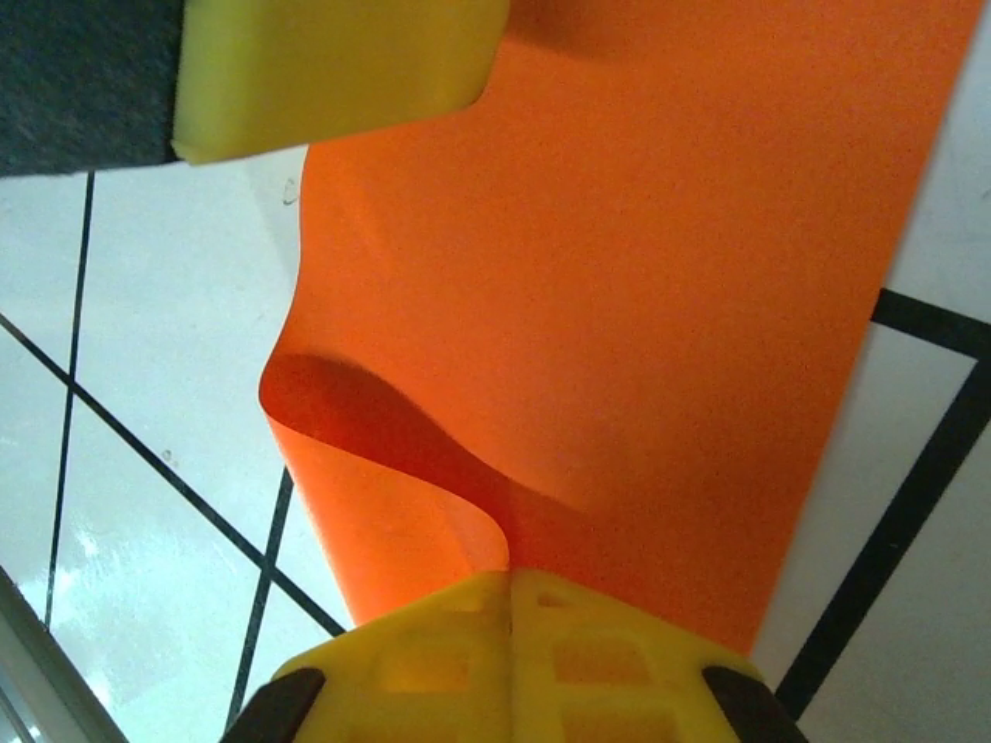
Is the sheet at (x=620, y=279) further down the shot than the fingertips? no
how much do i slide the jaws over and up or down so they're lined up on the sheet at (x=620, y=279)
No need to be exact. 2 centimeters to the right, 5 centimeters up
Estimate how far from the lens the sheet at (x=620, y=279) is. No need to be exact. about 9 centimeters
